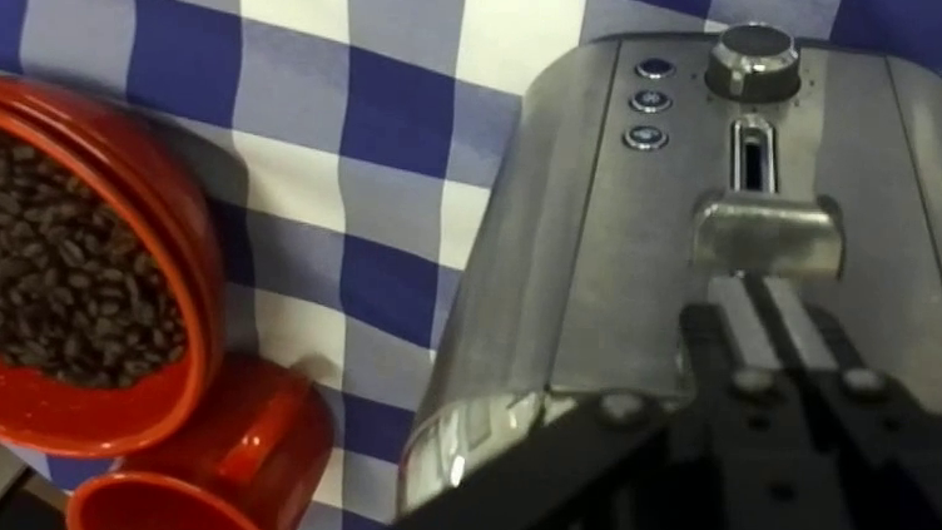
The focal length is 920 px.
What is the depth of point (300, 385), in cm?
41.1
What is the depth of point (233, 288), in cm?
40.3
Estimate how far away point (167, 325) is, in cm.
36.9
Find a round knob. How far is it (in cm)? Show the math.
Location: (754, 63)
Edge pixels: (711, 60), (799, 65)
Size in the image = sqrt((799 - 711)**2 + (65 - 60)**2) = 88 px
Physical size ~ 2.4 cm
Distance from the camera = focal length * physical size / size in the image = 920 * 2.4 / 88 = 25.1 cm
